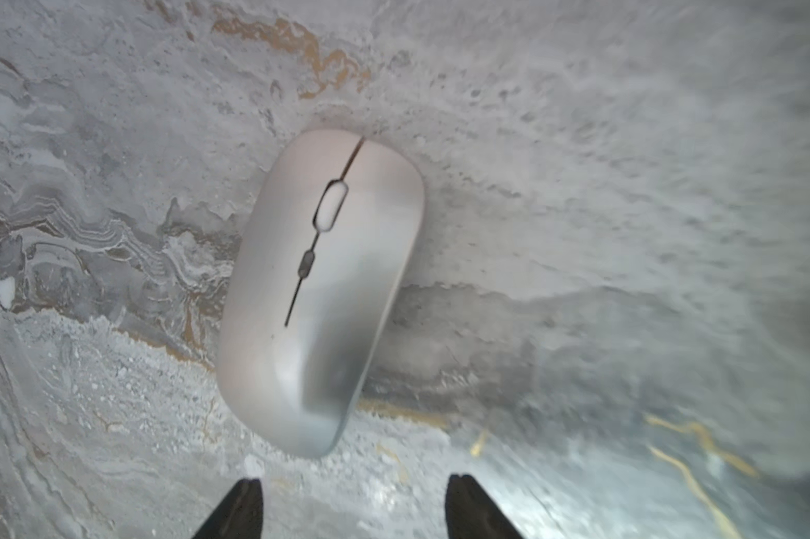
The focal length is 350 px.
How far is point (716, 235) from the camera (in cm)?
9.4
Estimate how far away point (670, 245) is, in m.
0.098
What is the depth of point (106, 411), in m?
0.179
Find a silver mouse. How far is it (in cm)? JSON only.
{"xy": [333, 224], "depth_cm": 10.5}
